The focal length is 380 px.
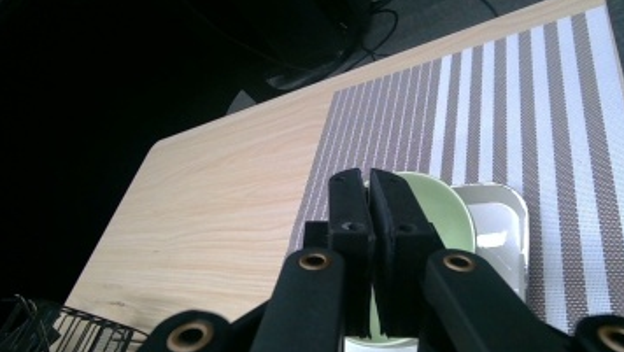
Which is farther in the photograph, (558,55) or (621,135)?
(558,55)

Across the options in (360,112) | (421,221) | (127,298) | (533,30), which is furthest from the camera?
(127,298)

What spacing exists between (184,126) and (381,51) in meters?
0.927

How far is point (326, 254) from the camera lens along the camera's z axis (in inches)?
2.83

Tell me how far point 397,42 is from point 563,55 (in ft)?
4.738

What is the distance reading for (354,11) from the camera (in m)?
1.774

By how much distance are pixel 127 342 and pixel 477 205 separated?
0.412m

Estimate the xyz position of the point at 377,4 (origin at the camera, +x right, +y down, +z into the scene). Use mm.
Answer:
(344, -899, 1965)

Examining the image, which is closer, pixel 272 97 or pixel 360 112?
pixel 360 112

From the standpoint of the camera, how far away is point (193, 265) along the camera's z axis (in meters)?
0.503

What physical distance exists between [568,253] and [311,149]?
30.4cm

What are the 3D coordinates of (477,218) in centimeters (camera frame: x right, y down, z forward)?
(13.0, 3.3, 29.4)

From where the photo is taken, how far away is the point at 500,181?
0.993ft

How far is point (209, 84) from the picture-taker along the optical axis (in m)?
1.757

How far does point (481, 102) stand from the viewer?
1.171 feet

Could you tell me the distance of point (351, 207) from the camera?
0.288 feet

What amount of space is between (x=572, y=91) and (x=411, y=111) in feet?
0.492

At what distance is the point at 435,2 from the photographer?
167.1 centimetres

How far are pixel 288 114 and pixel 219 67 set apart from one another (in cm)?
136.0

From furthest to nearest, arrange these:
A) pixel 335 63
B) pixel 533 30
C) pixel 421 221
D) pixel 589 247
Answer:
pixel 335 63 > pixel 533 30 > pixel 589 247 > pixel 421 221

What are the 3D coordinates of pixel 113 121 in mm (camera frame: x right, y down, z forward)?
(-711, -195, 1382)

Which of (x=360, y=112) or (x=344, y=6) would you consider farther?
(x=344, y=6)

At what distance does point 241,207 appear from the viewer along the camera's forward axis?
508 millimetres
